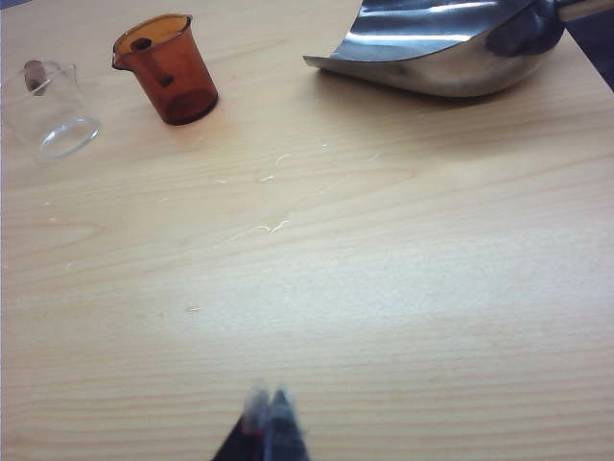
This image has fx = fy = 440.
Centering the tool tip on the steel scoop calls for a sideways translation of 0.07m right.
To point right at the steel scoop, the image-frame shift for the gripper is up.
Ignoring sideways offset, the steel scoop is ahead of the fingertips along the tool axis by 0.19m.
